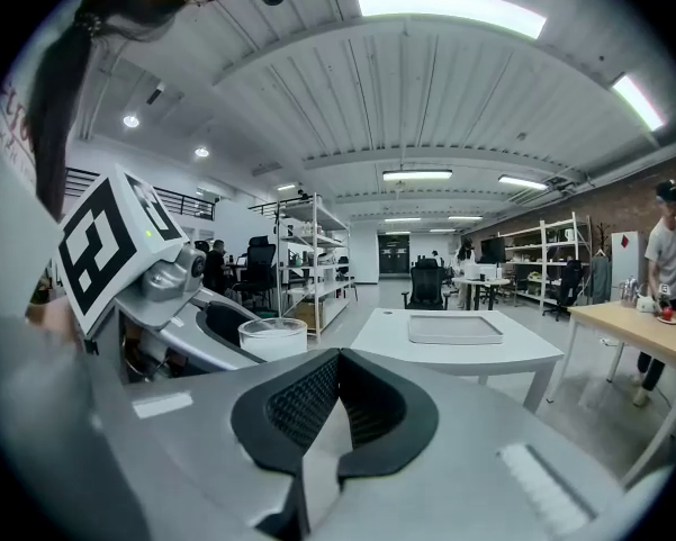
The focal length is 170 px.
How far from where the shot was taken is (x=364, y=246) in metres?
5.247

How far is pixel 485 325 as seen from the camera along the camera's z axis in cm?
56.4

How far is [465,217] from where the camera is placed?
170.81 inches

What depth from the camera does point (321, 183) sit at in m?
3.340

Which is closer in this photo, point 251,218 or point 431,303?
point 431,303

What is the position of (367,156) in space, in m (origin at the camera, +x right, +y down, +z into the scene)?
(0.430, -1.722, 2.268)

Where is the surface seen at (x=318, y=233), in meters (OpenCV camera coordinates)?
(-0.269, -0.521, 2.346)

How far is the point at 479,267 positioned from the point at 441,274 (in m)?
0.687

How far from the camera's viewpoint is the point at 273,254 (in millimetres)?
2289

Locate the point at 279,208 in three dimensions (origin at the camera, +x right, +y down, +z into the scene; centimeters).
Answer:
(-78.2, -82.3, 213.6)

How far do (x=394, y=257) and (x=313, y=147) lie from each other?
408.9 cm

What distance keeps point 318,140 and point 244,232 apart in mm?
5322

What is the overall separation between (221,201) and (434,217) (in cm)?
815.7

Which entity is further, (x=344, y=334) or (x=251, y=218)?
(x=251, y=218)

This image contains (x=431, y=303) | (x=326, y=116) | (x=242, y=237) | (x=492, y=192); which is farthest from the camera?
(x=242, y=237)

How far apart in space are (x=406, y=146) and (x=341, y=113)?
1.129 meters

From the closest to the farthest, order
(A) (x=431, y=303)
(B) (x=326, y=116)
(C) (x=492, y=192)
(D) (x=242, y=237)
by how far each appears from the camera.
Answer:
(B) (x=326, y=116) < (A) (x=431, y=303) < (C) (x=492, y=192) < (D) (x=242, y=237)

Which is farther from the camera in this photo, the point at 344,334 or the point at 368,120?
the point at 344,334

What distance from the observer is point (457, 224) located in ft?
15.214

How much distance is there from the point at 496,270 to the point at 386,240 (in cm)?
358.7

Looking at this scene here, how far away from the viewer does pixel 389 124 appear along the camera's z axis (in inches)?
66.44

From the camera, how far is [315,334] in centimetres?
211.9

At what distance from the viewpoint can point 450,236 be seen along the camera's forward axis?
4951mm
